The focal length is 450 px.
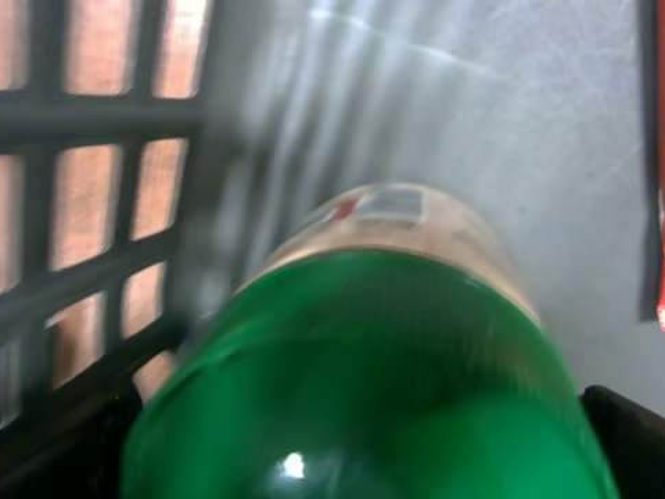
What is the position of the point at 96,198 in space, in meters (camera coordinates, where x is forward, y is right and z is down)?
(0.092, -0.047, -0.010)

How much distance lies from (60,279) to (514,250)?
110 mm

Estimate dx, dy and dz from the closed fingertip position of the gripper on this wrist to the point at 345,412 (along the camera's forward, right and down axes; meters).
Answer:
(-0.039, -0.004, -0.014)

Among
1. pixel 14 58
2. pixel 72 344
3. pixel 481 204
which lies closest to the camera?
pixel 14 58

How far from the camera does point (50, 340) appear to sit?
0.312 feet

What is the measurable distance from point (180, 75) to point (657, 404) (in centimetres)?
16.1

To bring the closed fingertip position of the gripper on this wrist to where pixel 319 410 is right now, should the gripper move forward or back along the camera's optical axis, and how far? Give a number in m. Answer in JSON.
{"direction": "back", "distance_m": 0.038}

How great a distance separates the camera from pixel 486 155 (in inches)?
4.64

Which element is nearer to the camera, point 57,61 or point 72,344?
point 57,61

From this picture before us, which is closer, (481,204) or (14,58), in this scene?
(14,58)

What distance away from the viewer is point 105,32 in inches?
3.12

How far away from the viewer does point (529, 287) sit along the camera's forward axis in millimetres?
127

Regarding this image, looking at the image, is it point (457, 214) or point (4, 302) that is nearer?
point (4, 302)

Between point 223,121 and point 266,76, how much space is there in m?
0.017

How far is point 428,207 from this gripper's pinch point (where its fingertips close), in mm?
50

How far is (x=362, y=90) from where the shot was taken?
0.119 metres

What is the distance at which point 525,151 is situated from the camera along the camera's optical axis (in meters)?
0.116

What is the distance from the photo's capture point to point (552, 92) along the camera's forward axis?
4.32 inches

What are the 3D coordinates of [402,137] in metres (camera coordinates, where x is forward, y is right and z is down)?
(0.121, 0.019, -0.030)

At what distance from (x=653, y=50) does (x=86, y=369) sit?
0.506ft

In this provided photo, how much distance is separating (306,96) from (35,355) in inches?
3.40

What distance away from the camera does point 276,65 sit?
0.121 meters

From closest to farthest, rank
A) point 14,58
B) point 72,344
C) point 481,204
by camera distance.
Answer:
1. point 14,58
2. point 72,344
3. point 481,204

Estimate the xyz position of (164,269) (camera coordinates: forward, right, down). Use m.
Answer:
(0.125, -0.045, 0.005)

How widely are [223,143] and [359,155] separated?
3.7 cm

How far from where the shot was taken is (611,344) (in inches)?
4.99

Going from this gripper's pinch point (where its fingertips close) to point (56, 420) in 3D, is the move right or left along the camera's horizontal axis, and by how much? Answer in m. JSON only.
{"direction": "left", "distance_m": 0.052}
